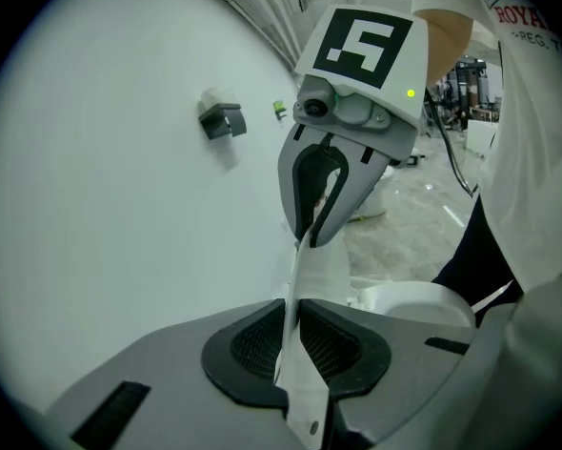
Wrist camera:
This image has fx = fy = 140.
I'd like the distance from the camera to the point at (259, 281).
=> 66.4 centimetres
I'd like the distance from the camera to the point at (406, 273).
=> 72.5 centimetres
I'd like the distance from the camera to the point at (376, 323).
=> 6.0 centimetres
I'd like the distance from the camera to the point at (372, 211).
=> 119.1 centimetres
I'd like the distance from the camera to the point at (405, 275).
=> 72.1 centimetres
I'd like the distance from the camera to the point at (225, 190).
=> 55.8 centimetres
